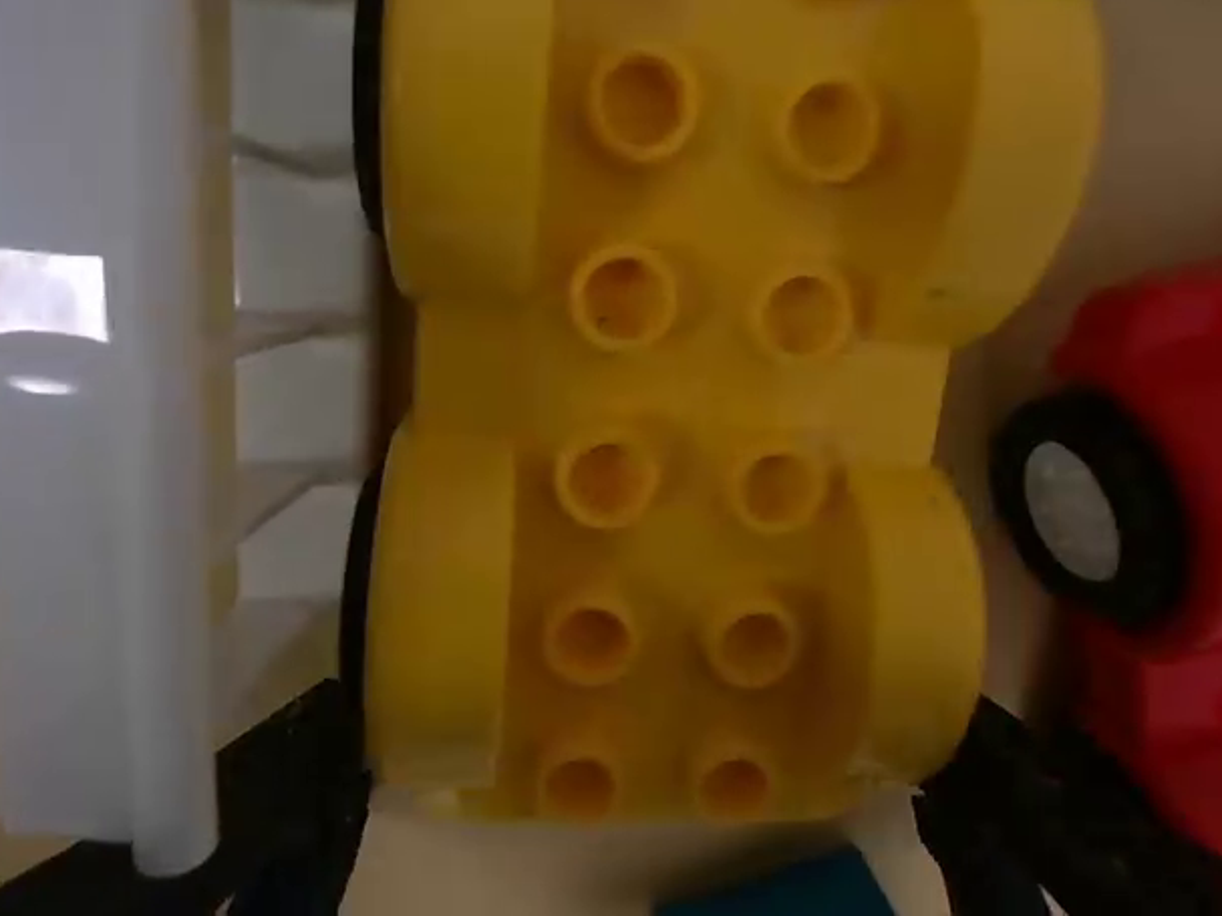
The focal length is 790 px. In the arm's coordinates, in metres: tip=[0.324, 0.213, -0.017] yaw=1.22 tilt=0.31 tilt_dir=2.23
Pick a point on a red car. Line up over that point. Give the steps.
Red car: pixel (1218, 453)
Going straight down, the gripper lands at: (635, 725)
Offset right in the picture ≈ 0.055 m
Offset up in the picture ≈ 0.036 m
Picture right, in the arm's axes = (cos(yaw), sin(yaw)) = (cos(1.22), sin(1.22)) = (0.344, 0.939)
Picture up, in the arm's axes = (-sin(yaw), cos(yaw)) = (-0.939, 0.344)
Move = offset right · picture right + offset up · picture up = 0.055 · (0.344, 0.939) + 0.036 · (-0.939, 0.344) = (-0.015, 0.064) m
Target = tip + move = (0.324, 0.213) + (-0.015, 0.064) = (0.309, 0.277) m
Distance to move = √((-0.015)² + 0.064²) = 0.066 m
Lined up already (within 0.02 m)? 0.066 ≥ 0.02, so no
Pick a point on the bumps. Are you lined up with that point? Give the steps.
Bumps: pixel (627, 294)
Going straight down, the gripper lands at: (635, 725)
Offset right in the picture ≈ -0.004 m
Offset up in the picture ≈ 0.051 m
Picture right, in the arm's axes = (cos(yaw), sin(yaw)) = (cos(1.22), sin(1.22)) = (0.344, 0.939)
Picture up, in the arm's axes = (-sin(yaw), cos(yaw)) = (-0.939, 0.344)
Move = offset right · picture right + offset up · picture up = -0.004 · (0.344, 0.939) + 0.051 · (-0.939, 0.344) = (-0.049, 0.014) m
Target = tip + move = (0.324, 0.213) + (-0.049, 0.014) = (0.275, 0.227) m
Distance to move = √((-0.049)² + 0.014²) = 0.051 m
Lined up (within 0.02 m)? 0.051 ≥ 0.02, so no
